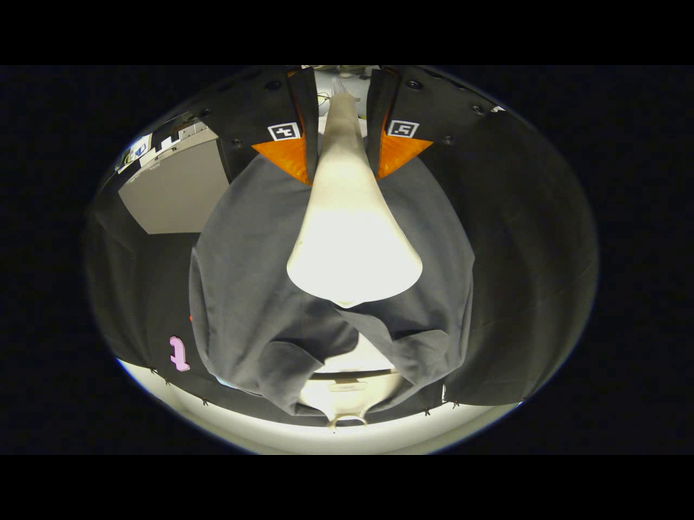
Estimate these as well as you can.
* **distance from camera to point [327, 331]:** 0.207 metres.
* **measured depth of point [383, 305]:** 0.229 metres.
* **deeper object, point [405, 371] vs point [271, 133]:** Point [405, 371].
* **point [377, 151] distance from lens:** 0.091 metres.
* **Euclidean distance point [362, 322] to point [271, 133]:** 0.231 metres.
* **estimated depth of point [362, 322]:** 0.208 metres.
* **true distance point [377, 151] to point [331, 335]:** 0.231 metres.
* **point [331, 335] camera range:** 0.207 metres.
